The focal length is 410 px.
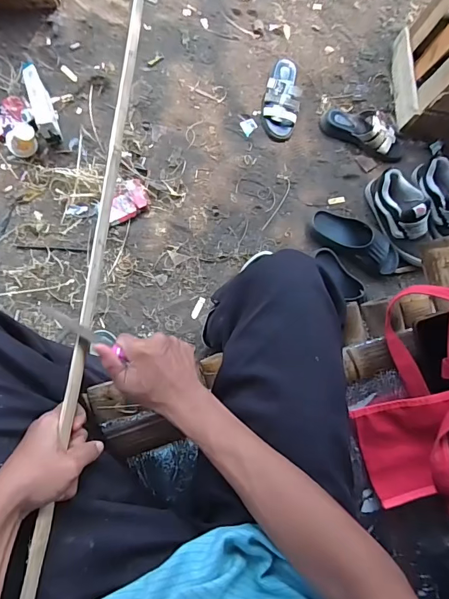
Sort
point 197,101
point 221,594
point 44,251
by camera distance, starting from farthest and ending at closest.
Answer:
point 197,101, point 44,251, point 221,594

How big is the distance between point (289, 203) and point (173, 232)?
323mm

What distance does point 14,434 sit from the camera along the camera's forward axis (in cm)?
44.0

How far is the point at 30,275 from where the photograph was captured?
1.01 meters

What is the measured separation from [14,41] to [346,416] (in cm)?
125.3

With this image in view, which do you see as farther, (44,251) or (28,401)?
(44,251)

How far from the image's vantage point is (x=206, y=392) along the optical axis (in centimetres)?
46.6

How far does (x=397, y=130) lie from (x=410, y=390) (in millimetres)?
911

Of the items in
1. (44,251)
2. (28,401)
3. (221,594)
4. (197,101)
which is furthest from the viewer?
(197,101)

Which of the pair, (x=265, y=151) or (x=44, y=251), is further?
(x=265, y=151)

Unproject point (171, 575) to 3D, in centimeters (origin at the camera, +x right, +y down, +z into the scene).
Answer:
(-4.8, 24.7, 37.1)

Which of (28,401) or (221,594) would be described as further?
(28,401)

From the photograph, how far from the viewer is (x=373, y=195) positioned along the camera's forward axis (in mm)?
1106

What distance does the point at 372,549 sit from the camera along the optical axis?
0.34m

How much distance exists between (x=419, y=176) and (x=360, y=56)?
431 mm

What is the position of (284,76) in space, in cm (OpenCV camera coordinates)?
(17.0, -63.1, 117.0)

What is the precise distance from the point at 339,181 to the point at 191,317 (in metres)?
0.56

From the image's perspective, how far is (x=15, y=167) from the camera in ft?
3.50

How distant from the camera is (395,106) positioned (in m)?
1.23

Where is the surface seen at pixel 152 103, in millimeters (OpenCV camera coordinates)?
(-197, -535, 1134)

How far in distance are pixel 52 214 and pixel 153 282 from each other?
312 mm

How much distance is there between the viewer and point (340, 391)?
49.0 centimetres

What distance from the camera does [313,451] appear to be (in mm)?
433
